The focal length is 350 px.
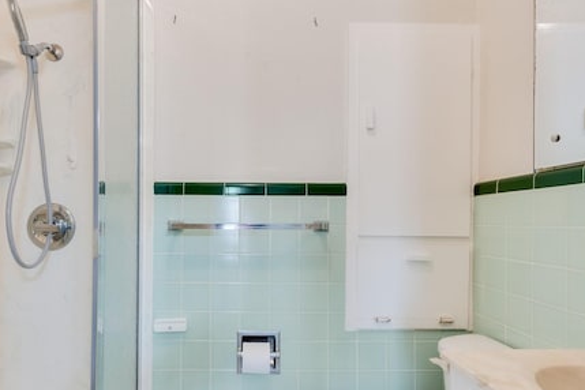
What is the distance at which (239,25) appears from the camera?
1397 mm

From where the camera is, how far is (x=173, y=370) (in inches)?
49.0

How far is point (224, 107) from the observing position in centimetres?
137

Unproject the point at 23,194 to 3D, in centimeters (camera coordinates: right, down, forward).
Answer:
(-100, 0, 122)

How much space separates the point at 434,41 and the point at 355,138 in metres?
0.48

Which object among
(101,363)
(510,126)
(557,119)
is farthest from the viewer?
(510,126)

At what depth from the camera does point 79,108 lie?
1280mm

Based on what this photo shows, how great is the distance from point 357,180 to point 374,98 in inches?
12.6

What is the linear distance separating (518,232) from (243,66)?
113 centimetres

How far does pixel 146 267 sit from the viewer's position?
126cm

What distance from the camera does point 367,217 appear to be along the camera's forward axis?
1.38m

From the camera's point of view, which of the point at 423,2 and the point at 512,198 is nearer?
the point at 512,198

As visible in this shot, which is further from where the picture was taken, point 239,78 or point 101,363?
point 239,78

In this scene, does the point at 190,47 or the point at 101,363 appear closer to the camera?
the point at 101,363

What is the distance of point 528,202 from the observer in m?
1.18

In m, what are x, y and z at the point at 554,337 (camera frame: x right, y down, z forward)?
(0.74, 0.41, 1.05)

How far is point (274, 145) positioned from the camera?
4.53 ft

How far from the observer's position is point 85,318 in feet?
4.03

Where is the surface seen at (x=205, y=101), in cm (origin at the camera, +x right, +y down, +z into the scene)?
(-34, -35, 136)

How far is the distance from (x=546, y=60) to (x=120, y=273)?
1444 millimetres

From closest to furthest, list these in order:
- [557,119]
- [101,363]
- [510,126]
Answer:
[101,363] → [557,119] → [510,126]

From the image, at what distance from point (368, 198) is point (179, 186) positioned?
729mm

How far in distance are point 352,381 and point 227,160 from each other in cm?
98
